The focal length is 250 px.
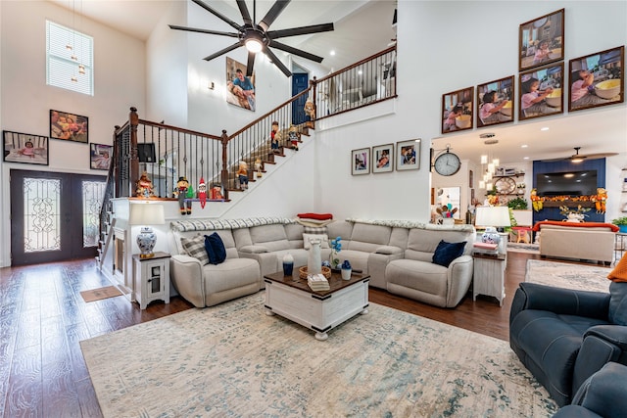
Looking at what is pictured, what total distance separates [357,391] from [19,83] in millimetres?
8373

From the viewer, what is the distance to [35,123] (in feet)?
18.1

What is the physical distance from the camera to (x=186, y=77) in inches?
223

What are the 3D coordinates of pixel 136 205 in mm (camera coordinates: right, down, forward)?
(-2222, -49, 3193)

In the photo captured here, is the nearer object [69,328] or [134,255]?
[69,328]

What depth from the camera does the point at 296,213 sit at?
19.5 ft

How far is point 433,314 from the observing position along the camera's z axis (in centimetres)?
306

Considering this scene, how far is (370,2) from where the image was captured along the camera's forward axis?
6.12 metres

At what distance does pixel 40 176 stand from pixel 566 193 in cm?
1499

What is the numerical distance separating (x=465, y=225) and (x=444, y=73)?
2.59 meters

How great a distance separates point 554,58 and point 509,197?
25.3ft

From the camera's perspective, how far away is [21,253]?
5.36 m

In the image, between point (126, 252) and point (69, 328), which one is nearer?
point (69, 328)

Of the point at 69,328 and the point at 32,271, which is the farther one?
the point at 32,271

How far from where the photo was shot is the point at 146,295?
320cm

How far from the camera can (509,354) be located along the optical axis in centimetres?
221

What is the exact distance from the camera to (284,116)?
283 inches

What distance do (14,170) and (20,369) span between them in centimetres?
547

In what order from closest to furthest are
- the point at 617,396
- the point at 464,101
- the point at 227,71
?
the point at 617,396, the point at 464,101, the point at 227,71

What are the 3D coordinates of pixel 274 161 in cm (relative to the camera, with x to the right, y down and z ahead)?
(-83, -103, 545)

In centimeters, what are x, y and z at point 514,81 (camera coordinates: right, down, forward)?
(294, -186, 371)

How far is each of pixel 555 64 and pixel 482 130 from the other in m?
1.10

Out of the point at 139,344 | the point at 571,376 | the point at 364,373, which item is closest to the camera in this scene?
the point at 571,376
